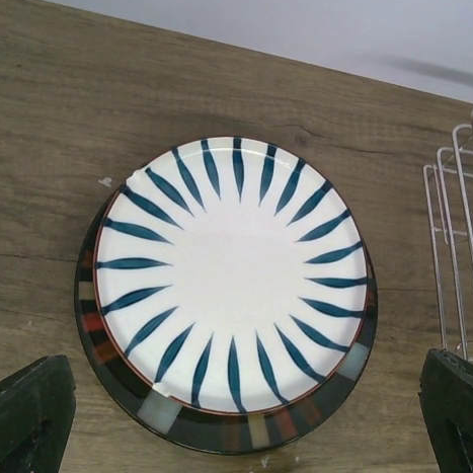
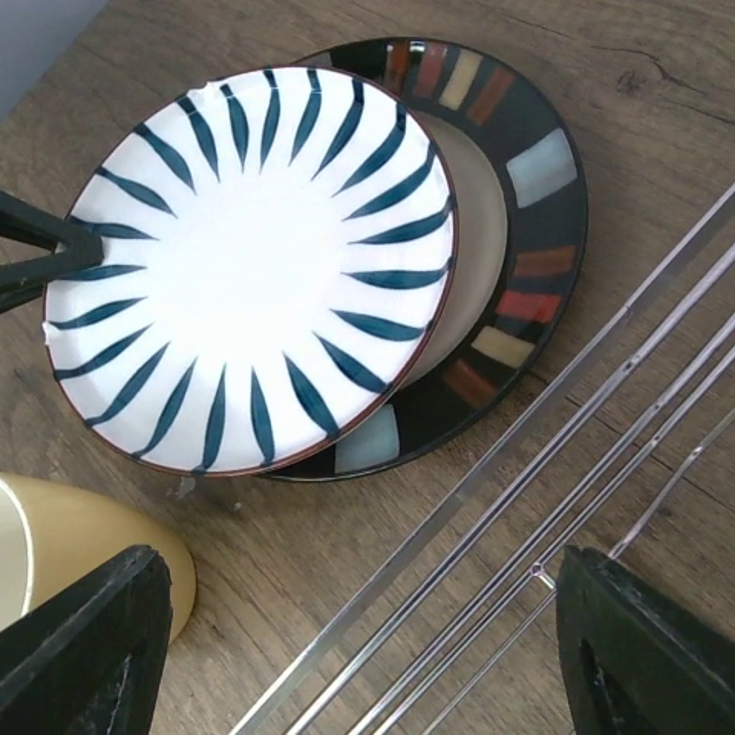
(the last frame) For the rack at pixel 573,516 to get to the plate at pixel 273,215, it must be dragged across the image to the left.
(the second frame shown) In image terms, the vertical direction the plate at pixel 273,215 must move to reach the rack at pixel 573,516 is down.
